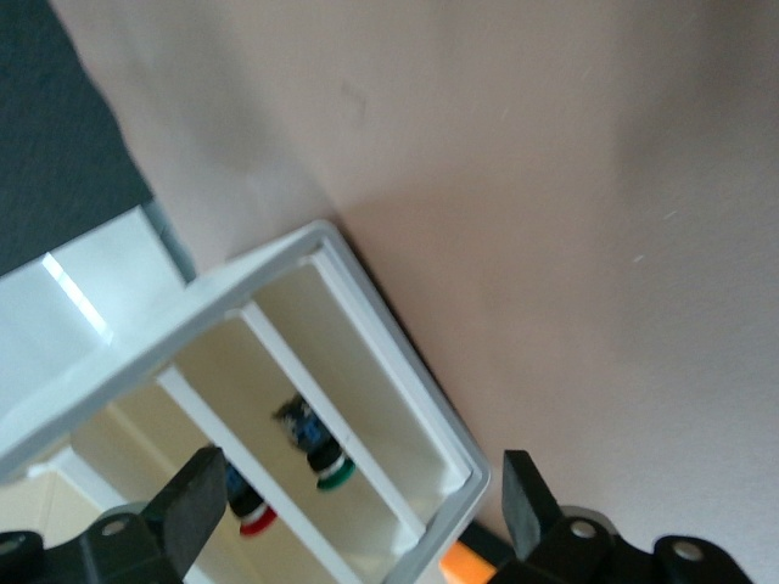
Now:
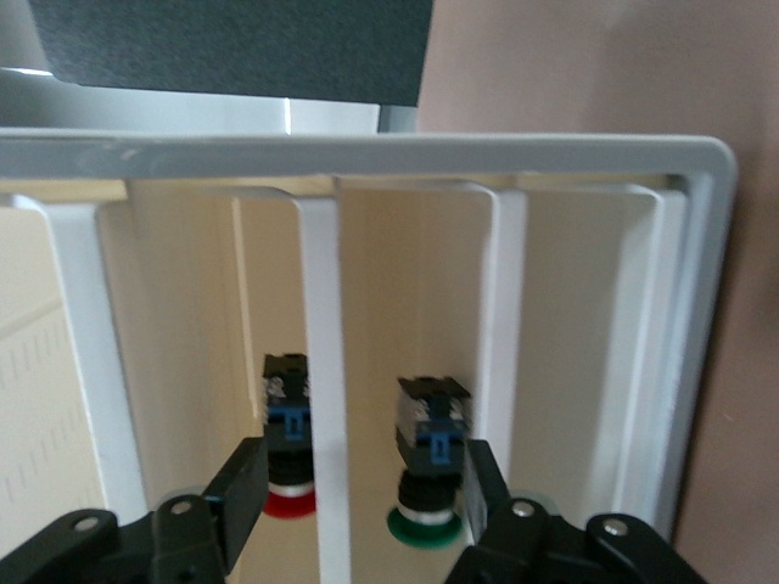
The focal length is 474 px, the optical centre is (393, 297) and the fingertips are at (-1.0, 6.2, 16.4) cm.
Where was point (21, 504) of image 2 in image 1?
out of view
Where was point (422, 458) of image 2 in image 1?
[308, 443]
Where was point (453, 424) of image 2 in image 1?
[309, 416]
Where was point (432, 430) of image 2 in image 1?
[302, 426]
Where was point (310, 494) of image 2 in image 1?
[267, 507]
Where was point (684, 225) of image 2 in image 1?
[333, 263]
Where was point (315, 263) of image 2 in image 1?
[183, 397]
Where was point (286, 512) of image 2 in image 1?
[261, 527]
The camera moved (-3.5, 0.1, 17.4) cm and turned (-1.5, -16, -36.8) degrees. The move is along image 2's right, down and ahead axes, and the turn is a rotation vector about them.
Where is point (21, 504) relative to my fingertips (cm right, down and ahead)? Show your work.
Match in image 1: out of view, so can't triangulate
Estimated depth ~ 21.7 cm
Right of the camera ~ -17.2 cm
Down from the camera ~ 9.6 cm
Offset = (right, down, depth) - fingertips = (-17.2, 9.6, 21.7) - (-1.0, 6.2, 16.4) = (-16.2, 3.4, 5.3) cm
Between the fingers? no
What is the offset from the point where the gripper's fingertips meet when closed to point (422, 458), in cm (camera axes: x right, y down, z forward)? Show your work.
Match in image 1: (308, 443)
Lens distortion: small
Corrected for the turn = (308, 443) rotated by (1.5, 16, 36.8) degrees = (369, 389)
Disparity in y = 389 - 458 = -69 px
Pixels from centre = 389 - 297 = 92 px
Depth = (focal length * move down - pixels from centre * move ahead) / disparity = (474 * 0.1 - 92 * 17.4) / (-69) = (47.4 - 1600.8) / (-69) = -1553.4 / (-69) = 22.5 cm
Right of the camera = (x - centre x) * depth / focal length = (422 - 393) * 22.5 / 474 = 1.4 cm
Down from the camera = (y - centre y) * depth / focal length = (458 - 297) * 22.5 / 474 = 7.6 cm
Offset = (right, down, depth) - fingertips = (1.4, 7.6, 22.5) - (-1.0, 6.2, 16.4) = (2.4, 1.4, 6.1) cm
Between the fingers? no
